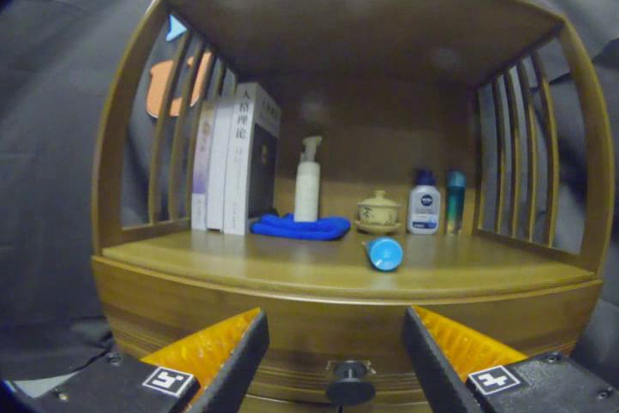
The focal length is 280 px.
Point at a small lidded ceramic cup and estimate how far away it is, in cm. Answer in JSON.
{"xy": [378, 212], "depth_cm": 47.1}
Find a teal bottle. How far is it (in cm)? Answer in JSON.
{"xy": [455, 201], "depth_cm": 51.3}
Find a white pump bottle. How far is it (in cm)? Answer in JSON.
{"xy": [307, 181], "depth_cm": 49.8}
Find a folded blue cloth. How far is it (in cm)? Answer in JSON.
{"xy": [300, 227], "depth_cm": 42.1}
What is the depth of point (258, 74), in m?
0.508
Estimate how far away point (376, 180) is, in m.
0.542
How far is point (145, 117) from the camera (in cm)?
81.0
